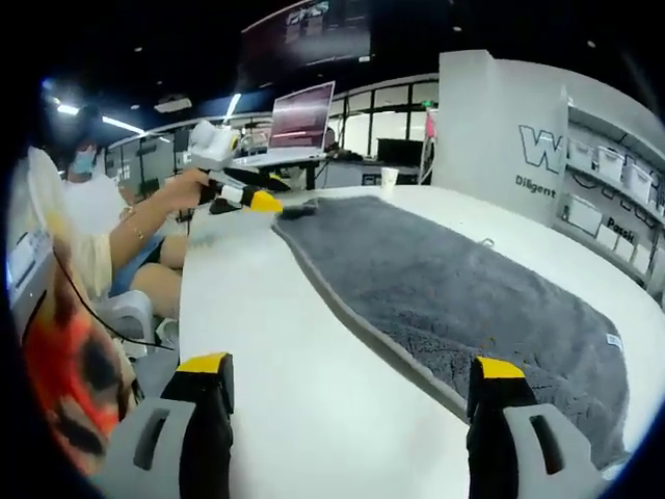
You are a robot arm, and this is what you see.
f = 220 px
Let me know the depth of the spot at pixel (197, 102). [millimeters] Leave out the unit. 3560
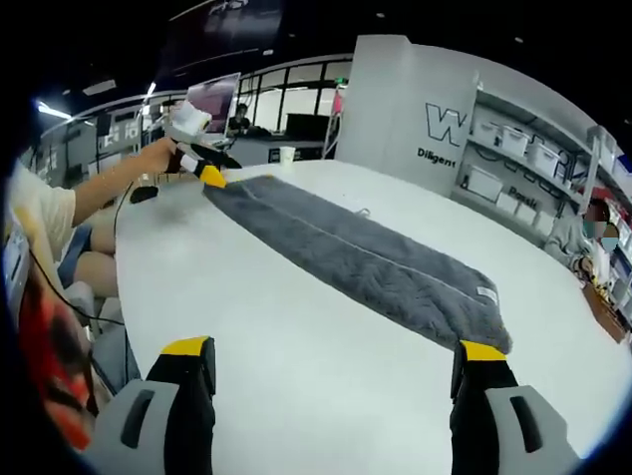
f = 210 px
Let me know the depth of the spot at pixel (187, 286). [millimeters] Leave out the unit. 231
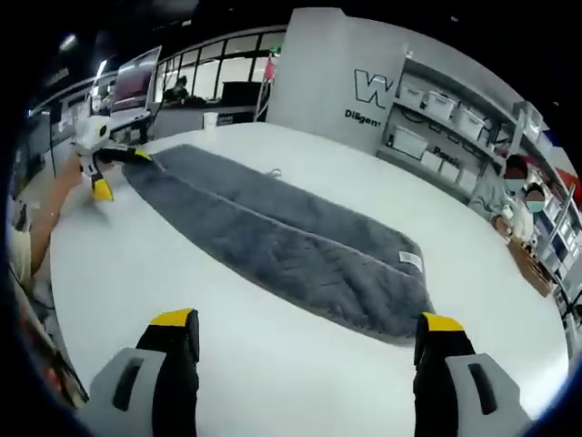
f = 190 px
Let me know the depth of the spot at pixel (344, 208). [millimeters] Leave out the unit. 361
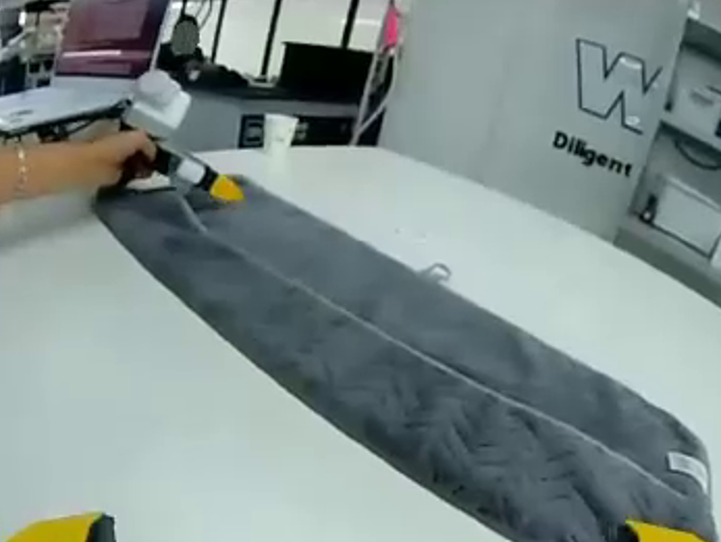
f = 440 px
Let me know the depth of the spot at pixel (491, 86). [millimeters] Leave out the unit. 2544
